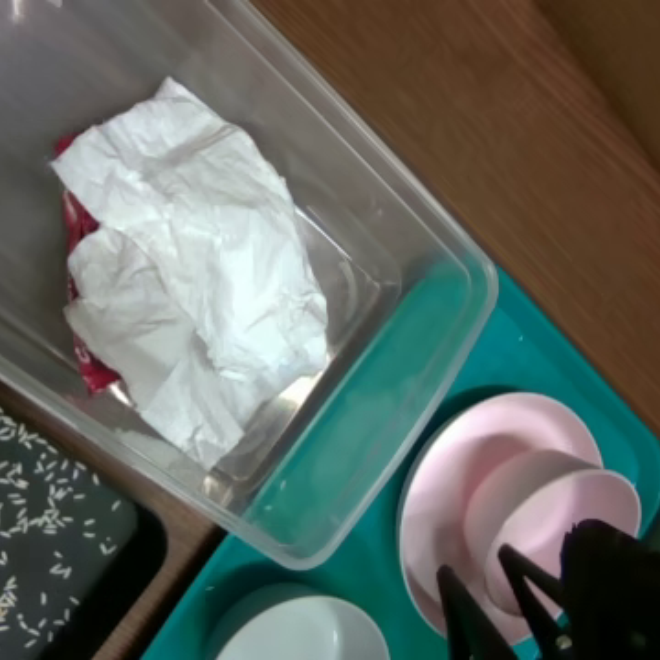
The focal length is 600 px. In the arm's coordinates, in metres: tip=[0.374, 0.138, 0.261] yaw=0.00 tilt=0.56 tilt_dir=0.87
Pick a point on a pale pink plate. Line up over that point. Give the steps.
Pale pink plate: pixel (521, 422)
Going straight down, the gripper lands at: (116, 381)
Error right in the image ≈ 0.293 m
Error up in the image ≈ -0.046 m
Image right, in the arm's axes = (cos(yaw), sin(yaw)) = (cos(0.00), sin(0.00)) = (1.000, 0.000)
Image up, in the arm's axes = (-sin(yaw), cos(yaw)) = (0.000, 1.000)
Move = error right * image right + error up * image up = 0.293 * (1.000, 0.000) + (-0.046) * (0.000, 1.000) = (0.293, -0.046) m
Goal = tip + move = (0.374, 0.138) + (0.293, -0.046) = (0.667, 0.092) m
Length of the move = sqrt(0.293^2 + (-0.046)^2) = 0.297 m
Already lined up (within 0.02 m)? 0.297 >= 0.02, so no
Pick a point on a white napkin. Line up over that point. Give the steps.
White napkin: pixel (198, 310)
Going straight down, the gripper lands at: (116, 381)
Error right in the image ≈ 0.040 m
Error up in the image ≈ 0.036 m
Image right, in the arm's axes = (cos(yaw), sin(yaw)) = (cos(0.00), sin(0.00)) = (1.000, 0.000)
Image up, in the arm's axes = (-sin(yaw), cos(yaw)) = (0.000, 1.000)
Move = error right * image right + error up * image up = 0.040 * (1.000, 0.000) + 0.036 * (0.000, 1.000) = (0.040, 0.036) m
Goal = tip + move = (0.374, 0.138) + (0.040, 0.036) = (0.414, 0.174) m
Length of the move = sqrt(0.040^2 + 0.036^2) = 0.054 m
Already lined up (within 0.02 m)? 0.054 >= 0.02, so no
